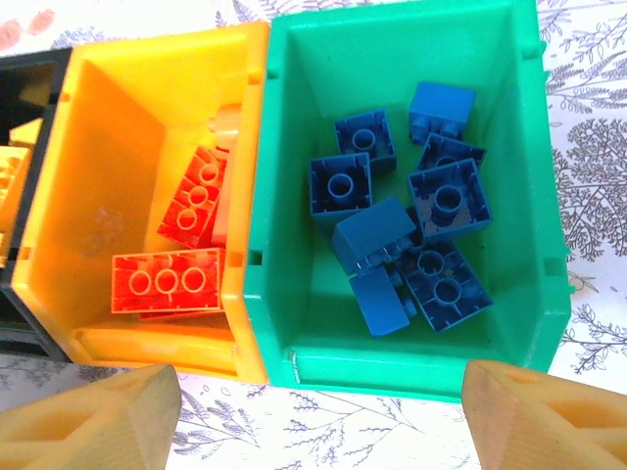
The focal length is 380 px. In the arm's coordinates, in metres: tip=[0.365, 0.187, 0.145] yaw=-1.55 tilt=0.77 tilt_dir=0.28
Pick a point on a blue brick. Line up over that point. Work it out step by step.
Blue brick: pixel (370, 239)
Spot straight below the gripper: (364, 367)
Offset right in the image: about 0.007 m
Offset up in the image: about 0.053 m
Image right, in the arm's axes = (cos(yaw), sin(yaw)) = (cos(-1.55), sin(-1.55)) = (0.021, -1.000)
Image up, in the arm's axes = (-sin(yaw), cos(yaw)) = (1.000, 0.021)
Move = offset right * image right + offset up * image up = 0.007 * (0.021, -1.000) + 0.053 * (1.000, 0.021) = (0.053, -0.006) m
Target = tip + move = (0.365, 0.187) + (0.053, -0.006) = (0.418, 0.181) m
Distance to move = sqrt(0.053^2 + (-0.006)^2) = 0.053 m
Lined up before moving (within 0.02 m)? 0.053 >= 0.02, so no
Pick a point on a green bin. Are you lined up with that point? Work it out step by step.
Green bin: pixel (338, 63)
Spot straight below the gripper: (364, 367)
Offset right in the image: about -0.004 m
Offset up in the image: about 0.152 m
Image right, in the arm's axes = (cos(yaw), sin(yaw)) = (cos(-1.55), sin(-1.55)) = (0.021, -1.000)
Image up, in the arm's axes = (-sin(yaw), cos(yaw)) = (1.000, 0.021)
Move = offset right * image right + offset up * image up = -0.004 * (0.021, -1.000) + 0.152 * (1.000, 0.021) = (0.152, 0.007) m
Target = tip + move = (0.365, 0.187) + (0.152, 0.007) = (0.517, 0.194) m
Distance to move = sqrt(0.152^2 + 0.007^2) = 0.152 m
Lined up (within 0.02 m)? 0.152 >= 0.02, so no
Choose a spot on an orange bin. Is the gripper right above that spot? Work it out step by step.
Orange bin: pixel (140, 100)
Spot straight below the gripper: (364, 367)
Offset right in the image: about -0.135 m
Offset up in the image: about 0.163 m
Image right, in the arm's axes = (cos(yaw), sin(yaw)) = (cos(-1.55), sin(-1.55)) = (0.021, -1.000)
Image up, in the arm's axes = (-sin(yaw), cos(yaw)) = (1.000, 0.021)
Move = offset right * image right + offset up * image up = -0.135 * (0.021, -1.000) + 0.163 * (1.000, 0.021) = (0.160, 0.138) m
Target = tip + move = (0.365, 0.187) + (0.160, 0.138) = (0.525, 0.325) m
Distance to move = sqrt(0.160^2 + 0.138^2) = 0.211 m
Lined up (within 0.02 m)? 0.211 >= 0.02, so no
